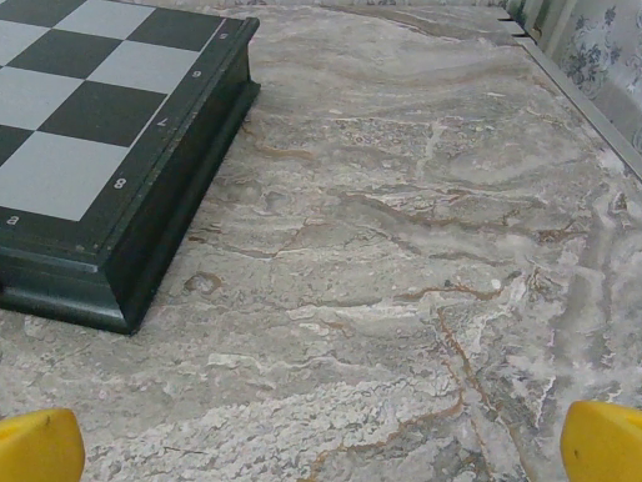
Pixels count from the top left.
**Question:** What's the depth to the point at (452, 393) in centimeters?
**Answer:** 17.4 cm

**Question:** What's the z-distance of the point at (605, 335) from the camera in centimeters?
**Answer:** 19.6 cm

**Question:** how far apart the point at (452, 393) and the point at (605, 335)
(in centimeters)
**Answer:** 7.3 cm

